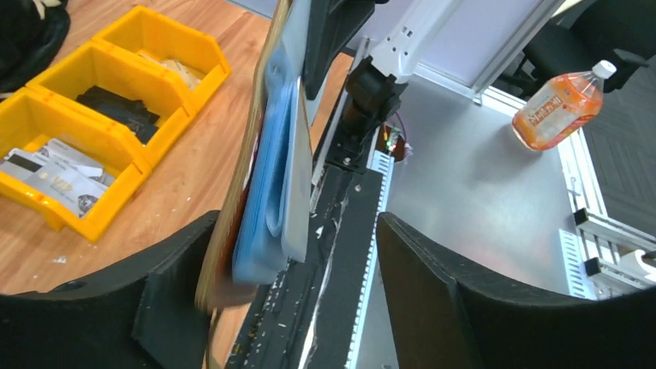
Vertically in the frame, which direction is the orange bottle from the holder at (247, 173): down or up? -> Up
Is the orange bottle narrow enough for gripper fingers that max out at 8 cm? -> No
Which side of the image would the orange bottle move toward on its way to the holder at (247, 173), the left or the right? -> Left
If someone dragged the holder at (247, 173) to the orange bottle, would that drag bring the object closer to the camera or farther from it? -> Farther
